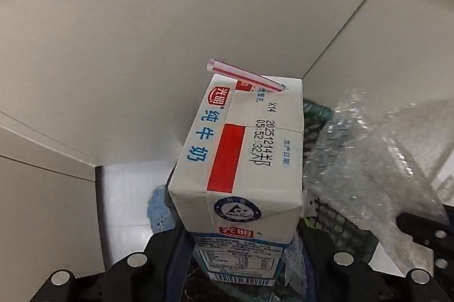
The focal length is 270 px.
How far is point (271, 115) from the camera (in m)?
0.094
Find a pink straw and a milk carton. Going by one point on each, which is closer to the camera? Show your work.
Pink straw: at (218, 67), depth ≈ 10.0 cm
Milk carton: at (235, 183), depth ≈ 7.7 cm
Compare the depths: 7.7 < 10.0
Closer to the camera: milk carton
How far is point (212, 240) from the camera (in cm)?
9.9
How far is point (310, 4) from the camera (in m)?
0.164
